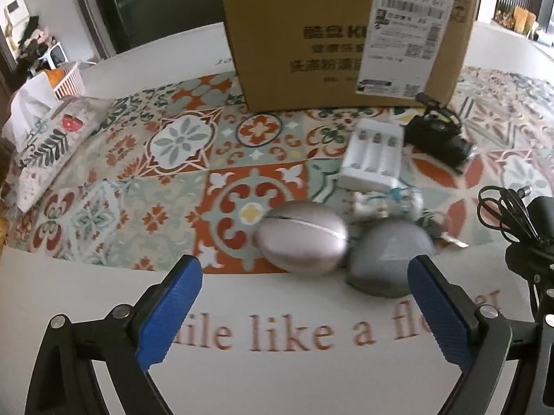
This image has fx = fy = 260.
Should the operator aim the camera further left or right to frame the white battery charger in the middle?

right

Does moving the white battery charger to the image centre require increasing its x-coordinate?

no

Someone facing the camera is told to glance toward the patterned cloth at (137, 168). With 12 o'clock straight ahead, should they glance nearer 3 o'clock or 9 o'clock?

3 o'clock

